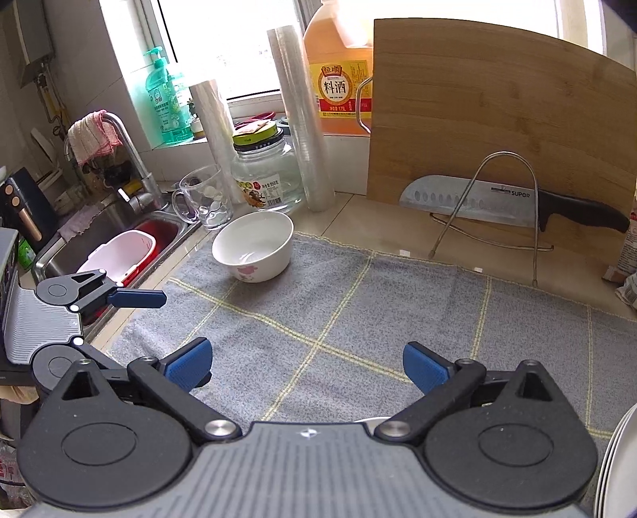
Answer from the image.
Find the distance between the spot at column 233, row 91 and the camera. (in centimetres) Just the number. 63.2
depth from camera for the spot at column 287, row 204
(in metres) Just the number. 0.477
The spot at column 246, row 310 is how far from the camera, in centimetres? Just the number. 34.9
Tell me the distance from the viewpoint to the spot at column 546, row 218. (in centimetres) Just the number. 24.4
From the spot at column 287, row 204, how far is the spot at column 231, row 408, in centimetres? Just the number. 32.7
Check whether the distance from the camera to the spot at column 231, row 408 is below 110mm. no
